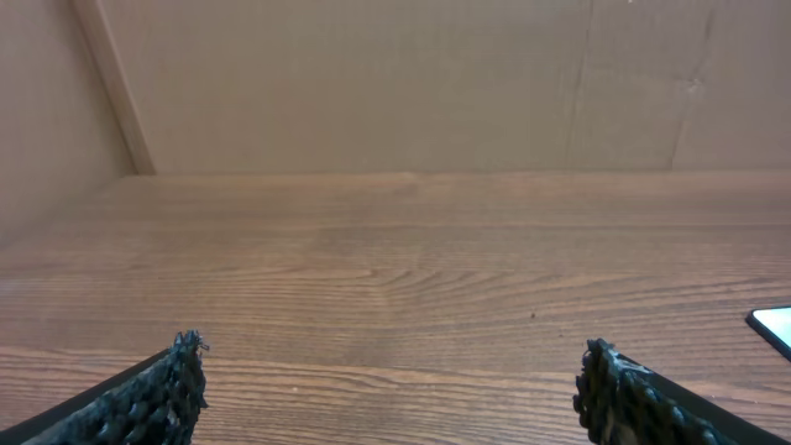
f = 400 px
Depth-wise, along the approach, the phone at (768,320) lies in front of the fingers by 17.5 centimeters.
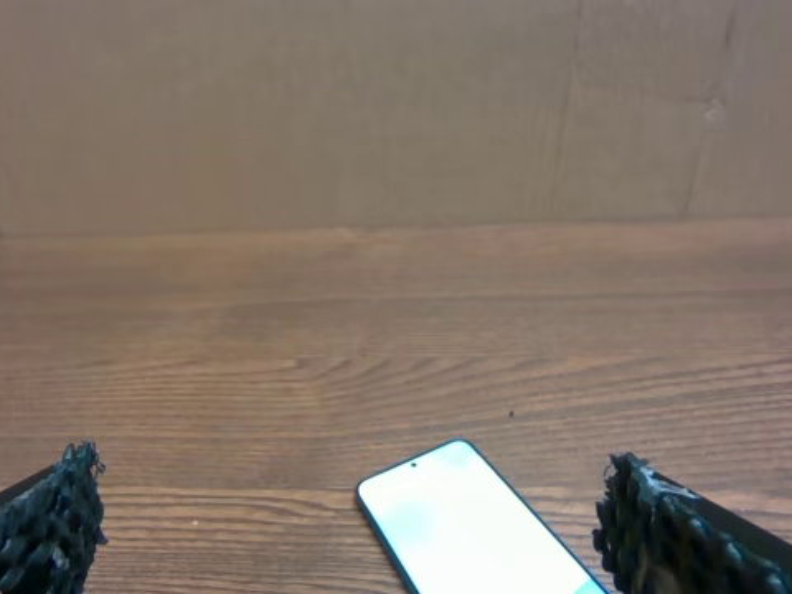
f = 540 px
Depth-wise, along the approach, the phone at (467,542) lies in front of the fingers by 11.2 centimeters.
